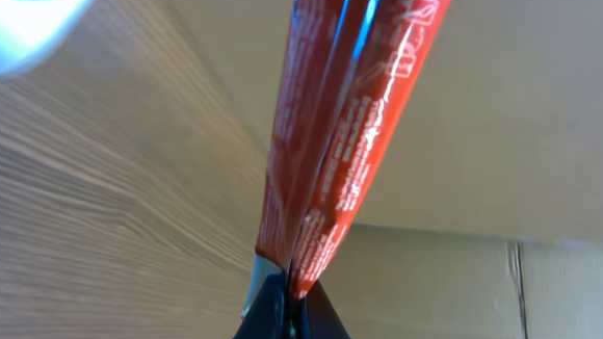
(1) what is distance of the surface at column 216, row 30 to the camera
In cm, please. Number only.
Solution: 29.5
(2) Please compute the straight-line distance between the surface at column 580, row 287 and the surface at column 190, row 120. In cm, please. Number only.
Solution: 77.2
(3) How far is the surface at column 580, row 287 beyond the surface at column 190, row 120 as seen from the camera, in cm? Number only.
Solution: 36.8
(4) How far off is the surface at column 209, row 42 from whoever took this picture, in cm? Number only.
Solution: 29.8
(5) Give me the difference in range between the surface at column 461, row 162 and the surface at column 7, row 259, the first being farther. In cm, please. Number only.
Solution: 28.9
(6) If you stretched a string from the surface at column 174, row 237 straight to the surface at column 461, row 162, how long would it be, in cm? Number only.
Solution: 35.8
